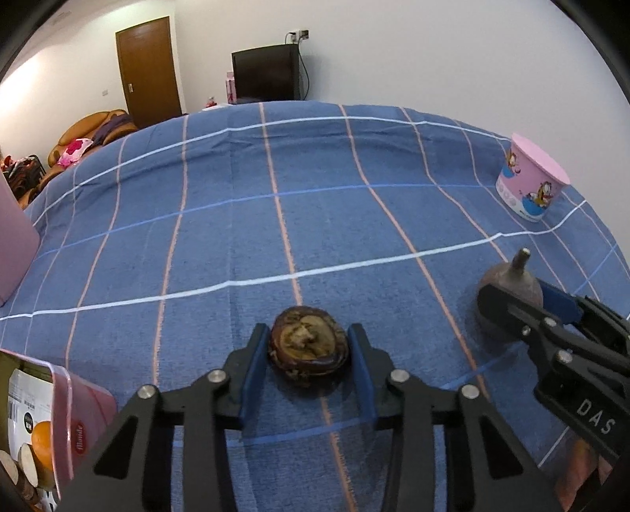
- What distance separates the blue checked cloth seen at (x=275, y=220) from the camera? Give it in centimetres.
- about 18.7 cm
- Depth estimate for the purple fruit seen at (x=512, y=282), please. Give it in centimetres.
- about 9.6 cm
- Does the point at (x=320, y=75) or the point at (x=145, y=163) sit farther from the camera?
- the point at (x=320, y=75)
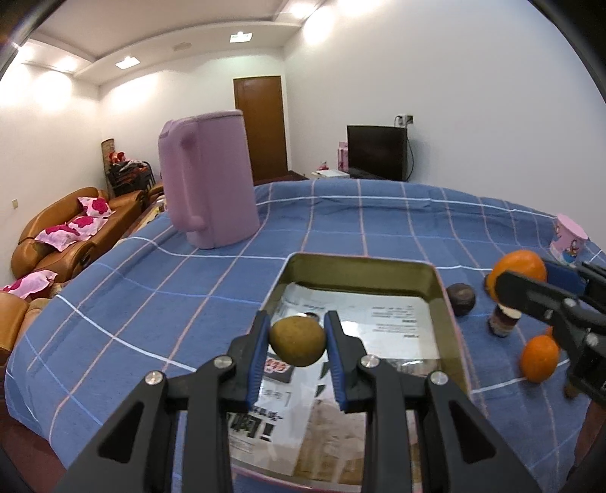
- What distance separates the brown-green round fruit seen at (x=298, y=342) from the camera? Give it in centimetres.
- about 10.0 cm
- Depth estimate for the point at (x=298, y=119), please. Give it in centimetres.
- about 337.1 cm
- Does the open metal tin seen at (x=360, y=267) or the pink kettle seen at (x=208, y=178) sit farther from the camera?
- the pink kettle
